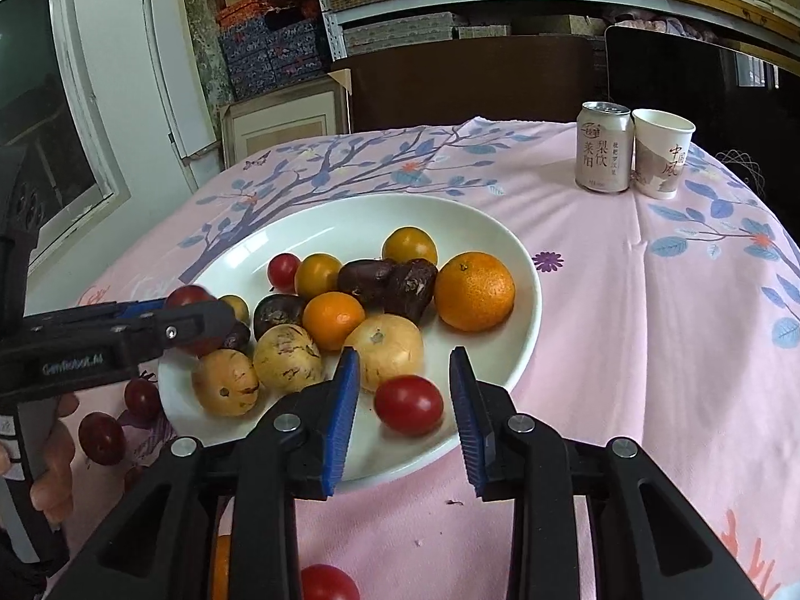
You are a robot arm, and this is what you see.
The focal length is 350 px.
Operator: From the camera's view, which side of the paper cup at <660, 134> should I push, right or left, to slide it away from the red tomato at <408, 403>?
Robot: Left
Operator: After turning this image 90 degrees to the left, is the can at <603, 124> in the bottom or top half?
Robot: Top
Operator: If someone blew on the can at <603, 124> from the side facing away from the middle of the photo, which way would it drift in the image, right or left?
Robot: Left
